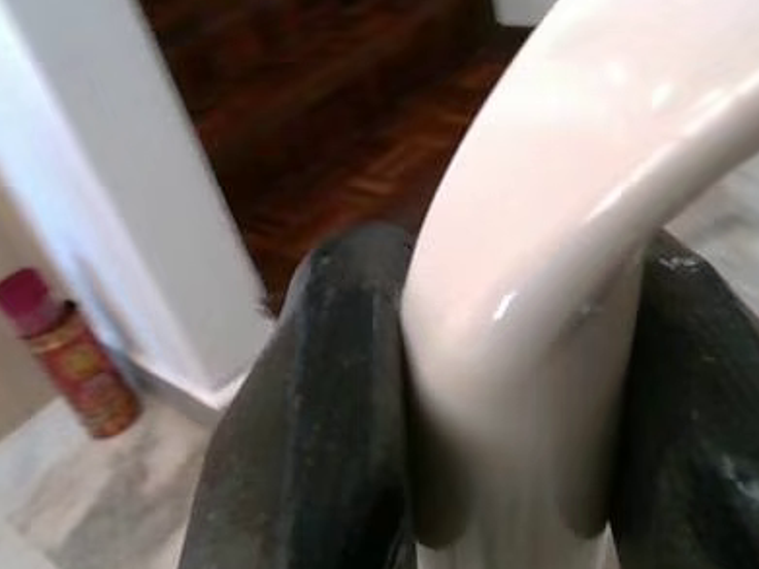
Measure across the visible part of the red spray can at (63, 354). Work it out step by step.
Actual span ≈ 9.6 cm
Edges: (42, 369), (94, 332)
Span in the image = √((94 − 42)² + (369 − 332)²) = 64 px
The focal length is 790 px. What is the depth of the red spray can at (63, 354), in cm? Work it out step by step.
Distance from the camera = focal length × actual span / span in the image = 790 × 9.6 / 64 = 118.5 cm
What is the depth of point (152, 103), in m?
0.984
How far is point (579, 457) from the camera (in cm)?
6.7
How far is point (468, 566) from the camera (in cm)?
7.8
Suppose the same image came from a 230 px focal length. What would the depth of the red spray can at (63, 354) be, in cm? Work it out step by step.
Distance from the camera = focal length × actual span / span in the image = 230 × 9.6 / 64 = 34.5 cm
